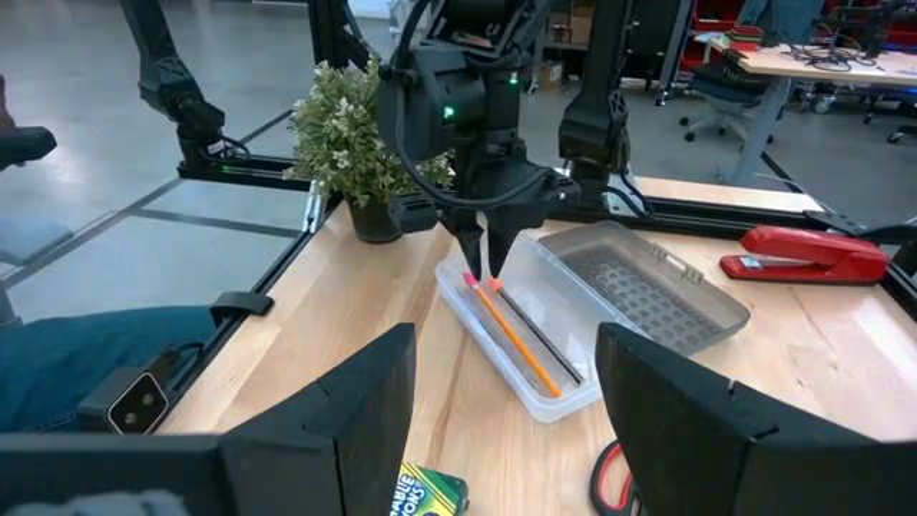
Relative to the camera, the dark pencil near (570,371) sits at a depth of forty-three centimetres.
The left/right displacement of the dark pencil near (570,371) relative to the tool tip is nine centimetres right.
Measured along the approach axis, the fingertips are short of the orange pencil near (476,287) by thirty-eight centimetres.
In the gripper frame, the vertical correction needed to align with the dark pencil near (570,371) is nineteen centimetres down.
